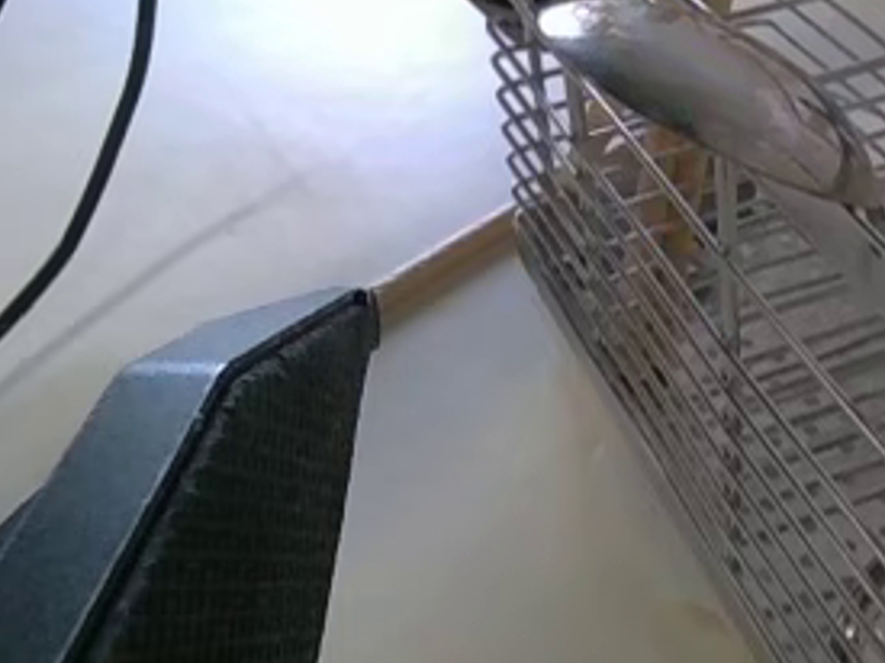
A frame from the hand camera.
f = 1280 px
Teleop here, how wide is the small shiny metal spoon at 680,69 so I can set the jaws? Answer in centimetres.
That'd be about 1.5 cm.
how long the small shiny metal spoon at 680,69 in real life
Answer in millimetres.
Around 45 mm, longest side.
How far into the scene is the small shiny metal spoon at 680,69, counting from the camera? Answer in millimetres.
Looks like 160 mm.
